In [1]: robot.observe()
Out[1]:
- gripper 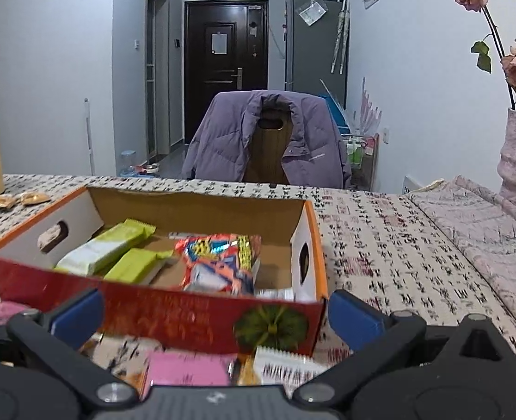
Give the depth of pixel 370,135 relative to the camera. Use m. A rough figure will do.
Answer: 2.1
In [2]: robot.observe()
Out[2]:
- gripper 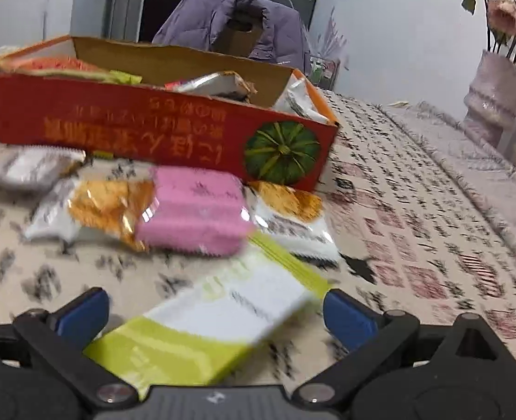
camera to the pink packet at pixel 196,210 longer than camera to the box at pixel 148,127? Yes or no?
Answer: no
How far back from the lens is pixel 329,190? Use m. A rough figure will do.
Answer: 0.3
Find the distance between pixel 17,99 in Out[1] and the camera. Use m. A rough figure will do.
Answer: 2.5
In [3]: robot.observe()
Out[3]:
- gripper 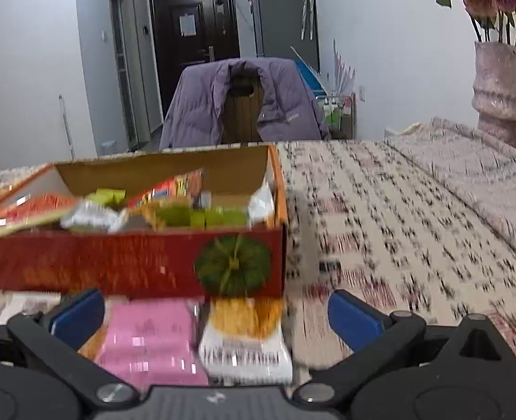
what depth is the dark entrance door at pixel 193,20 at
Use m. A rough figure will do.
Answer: 4.2
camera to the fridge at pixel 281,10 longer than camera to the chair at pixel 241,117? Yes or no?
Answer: yes
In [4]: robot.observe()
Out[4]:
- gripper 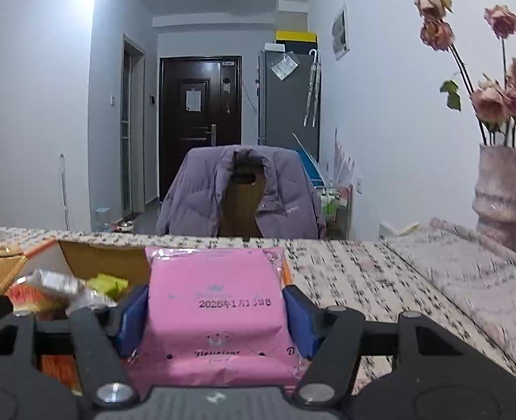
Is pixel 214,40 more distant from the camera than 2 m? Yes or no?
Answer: yes
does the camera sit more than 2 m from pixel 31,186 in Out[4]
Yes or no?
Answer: yes
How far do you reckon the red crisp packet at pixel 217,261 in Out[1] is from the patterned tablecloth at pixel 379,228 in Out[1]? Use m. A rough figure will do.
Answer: 0.3
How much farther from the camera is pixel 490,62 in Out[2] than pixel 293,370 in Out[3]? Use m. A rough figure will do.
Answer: 0.4
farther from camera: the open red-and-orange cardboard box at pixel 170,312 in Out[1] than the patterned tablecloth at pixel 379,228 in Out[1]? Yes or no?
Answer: no
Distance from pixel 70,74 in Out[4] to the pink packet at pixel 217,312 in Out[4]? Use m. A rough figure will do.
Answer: 3.0
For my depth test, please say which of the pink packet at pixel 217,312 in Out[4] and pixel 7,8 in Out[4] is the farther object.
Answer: pixel 7,8 in Out[4]
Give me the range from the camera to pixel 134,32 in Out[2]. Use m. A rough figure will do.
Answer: 4.0
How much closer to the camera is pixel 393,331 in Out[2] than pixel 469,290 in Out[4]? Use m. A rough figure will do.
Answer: 0.4
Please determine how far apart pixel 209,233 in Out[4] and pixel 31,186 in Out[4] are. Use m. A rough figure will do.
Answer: 2.3
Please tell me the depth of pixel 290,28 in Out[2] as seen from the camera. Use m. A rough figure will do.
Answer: 1.1
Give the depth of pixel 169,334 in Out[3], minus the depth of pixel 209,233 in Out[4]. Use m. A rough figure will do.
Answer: -1.0
